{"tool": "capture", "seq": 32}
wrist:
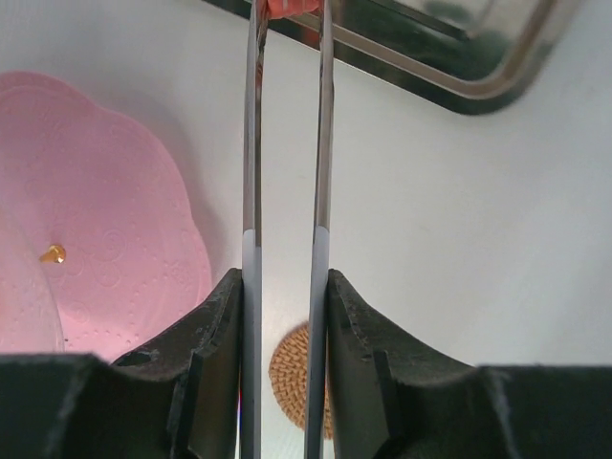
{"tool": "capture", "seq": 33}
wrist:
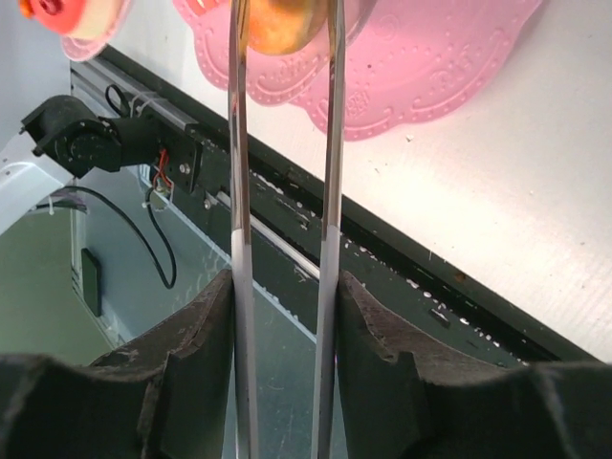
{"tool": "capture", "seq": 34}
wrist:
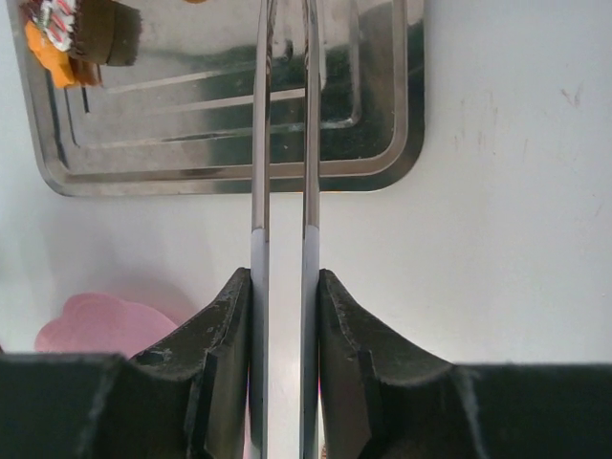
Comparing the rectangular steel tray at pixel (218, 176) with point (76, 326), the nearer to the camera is the rectangular steel tray at pixel (218, 176).
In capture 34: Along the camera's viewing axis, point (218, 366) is 2.6 in out.
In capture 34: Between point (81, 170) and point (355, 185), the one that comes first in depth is point (355, 185).
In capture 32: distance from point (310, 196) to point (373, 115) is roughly 2.7 in
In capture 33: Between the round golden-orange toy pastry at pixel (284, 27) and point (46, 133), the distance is 14.3 in.
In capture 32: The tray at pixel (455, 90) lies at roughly 10.1 in from the camera.
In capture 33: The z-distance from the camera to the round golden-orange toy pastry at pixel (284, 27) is 8.2 in.
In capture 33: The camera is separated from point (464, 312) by 12.5 in.
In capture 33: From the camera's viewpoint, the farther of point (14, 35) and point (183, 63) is point (14, 35).
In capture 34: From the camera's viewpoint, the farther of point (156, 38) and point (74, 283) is point (74, 283).
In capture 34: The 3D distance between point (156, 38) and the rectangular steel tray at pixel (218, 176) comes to 4.6 in.
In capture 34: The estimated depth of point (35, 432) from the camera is 1.2 in.
